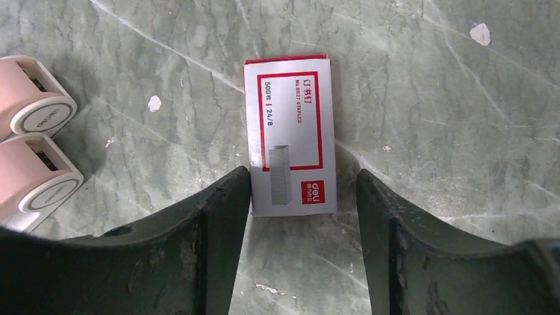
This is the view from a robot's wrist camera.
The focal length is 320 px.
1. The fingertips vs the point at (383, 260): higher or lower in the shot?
Higher
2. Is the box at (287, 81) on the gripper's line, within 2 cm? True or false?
False
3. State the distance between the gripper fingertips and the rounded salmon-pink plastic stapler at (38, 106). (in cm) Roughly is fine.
About 12 cm
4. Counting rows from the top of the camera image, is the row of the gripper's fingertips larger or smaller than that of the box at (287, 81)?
Larger
